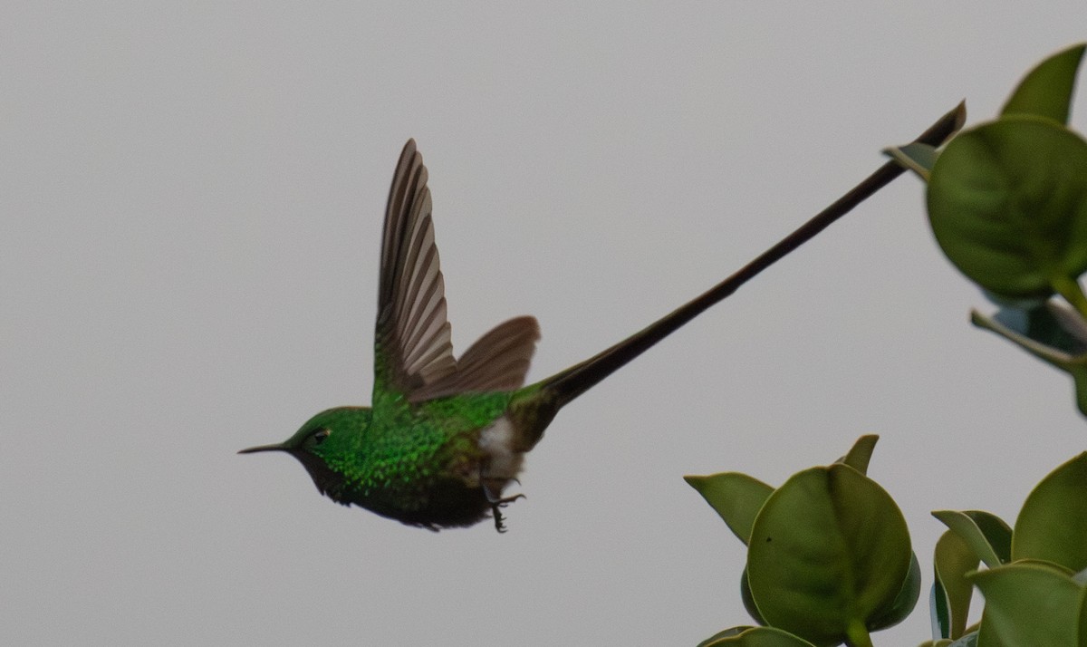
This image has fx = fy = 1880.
### Work out how long the hummingbird located at (473, 395) is. Give it in cm.
Best guess, 18.5 centimeters.

### Distance of the hummingbird located at (473, 395) from the lens? Give it in cm.
It's roughly 45.9 centimeters from the lens.

